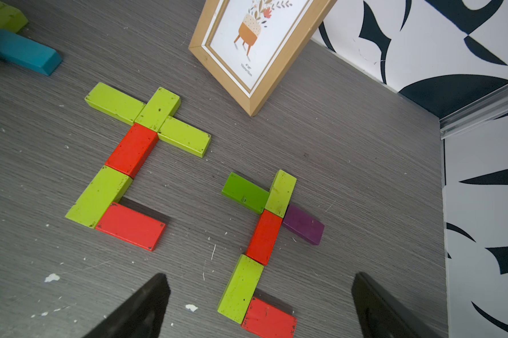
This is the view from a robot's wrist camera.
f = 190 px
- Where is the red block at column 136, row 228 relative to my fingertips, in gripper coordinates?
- left: 13.9 centimetres; down: 5.5 centimetres; forward: 9.6 centimetres
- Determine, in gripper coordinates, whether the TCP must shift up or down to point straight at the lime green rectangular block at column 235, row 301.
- down
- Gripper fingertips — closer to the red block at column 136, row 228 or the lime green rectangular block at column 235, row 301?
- the lime green rectangular block
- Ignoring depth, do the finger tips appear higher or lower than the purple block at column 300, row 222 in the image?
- lower
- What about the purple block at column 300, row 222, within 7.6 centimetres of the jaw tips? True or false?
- false
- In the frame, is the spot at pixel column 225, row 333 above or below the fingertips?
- below
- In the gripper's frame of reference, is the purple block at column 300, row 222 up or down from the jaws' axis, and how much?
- down: 8.6 centimetres
